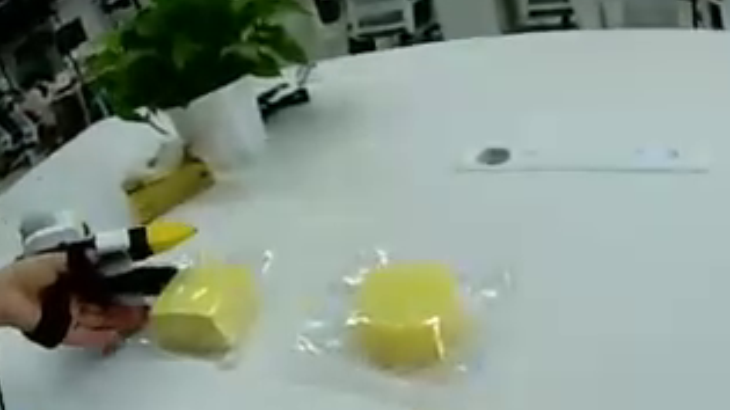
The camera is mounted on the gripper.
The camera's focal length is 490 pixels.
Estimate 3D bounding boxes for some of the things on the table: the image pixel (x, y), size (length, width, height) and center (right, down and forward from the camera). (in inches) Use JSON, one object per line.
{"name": "yellow sponge in plastic", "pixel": [406, 313], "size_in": [3.0, 2.5, 1.5], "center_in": [1.4, 3.3, 13.8]}

